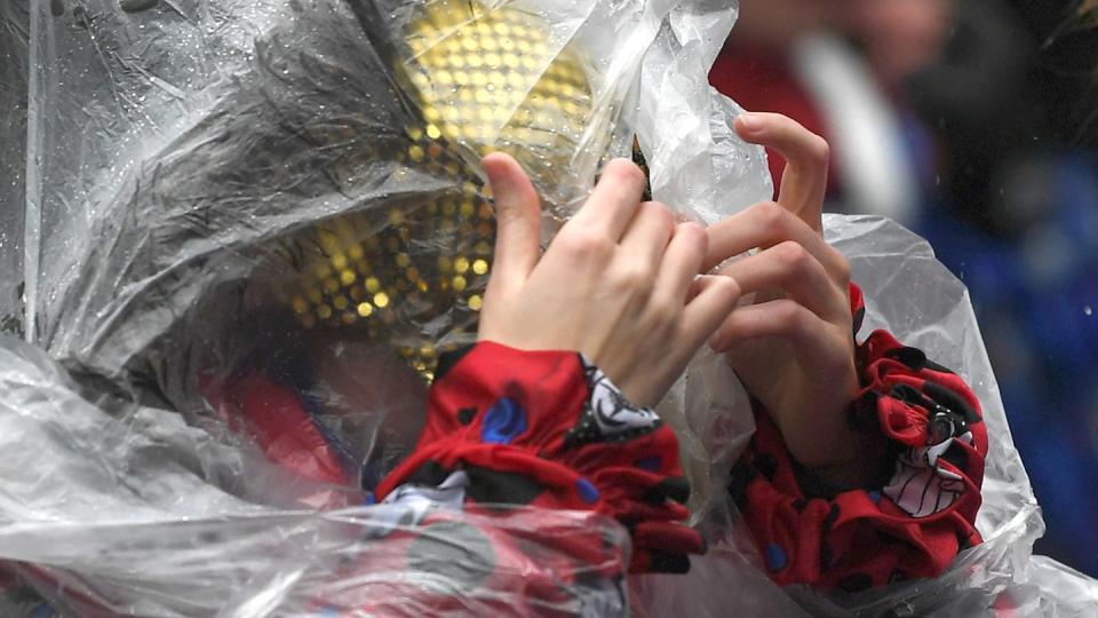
Question: Let me know whether the ruffled sleeve cuff at pixel column 888, row 505 exceeds 6.4 centimeters in width.
(1) No (2) Yes
Answer: 2

Question: At what distance from the camera does the ruffled sleeve cuff at pixel column 888, row 505 appear?
(1) 9.4 centimeters (2) 84.1 centimeters (3) 40.5 centimeters (4) 19.5 centimeters
Answer: 2

